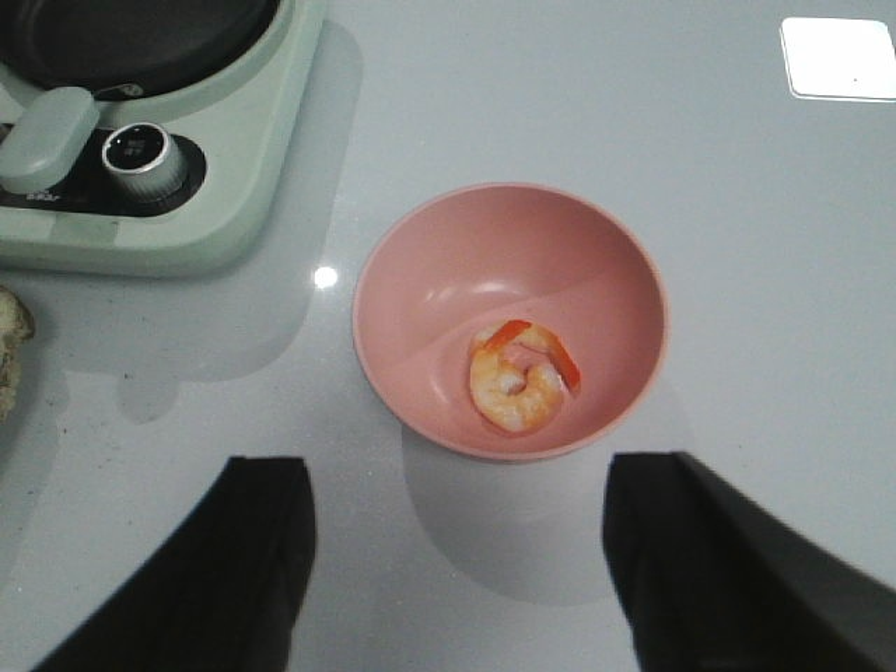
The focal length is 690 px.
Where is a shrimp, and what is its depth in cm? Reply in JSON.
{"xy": [518, 395], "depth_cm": 31.7}
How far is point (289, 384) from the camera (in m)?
0.347
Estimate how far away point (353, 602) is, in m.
0.299
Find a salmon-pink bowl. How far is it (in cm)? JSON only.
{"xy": [486, 255], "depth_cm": 34.0}
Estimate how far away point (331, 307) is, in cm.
36.6
